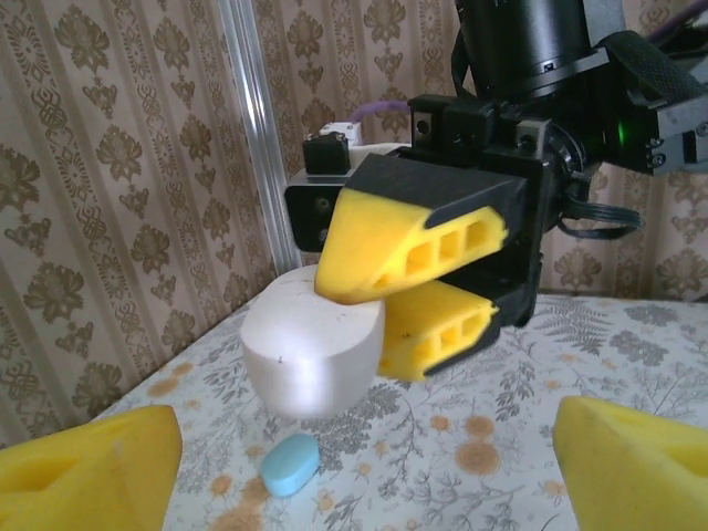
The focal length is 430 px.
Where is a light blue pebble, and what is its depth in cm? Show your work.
Location: (291, 464)
Edges: (267, 488), (316, 439)
Span in the image = sqrt((316 - 267)^2 + (488 - 439)^2) = 69 px
Actual span: about 5.9 cm
Distance from the camera = focal length * actual span / span in the image = 430 * 5.9 / 69 = 36.8 cm
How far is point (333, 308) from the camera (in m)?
0.125
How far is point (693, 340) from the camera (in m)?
0.510
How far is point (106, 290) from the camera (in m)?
0.555
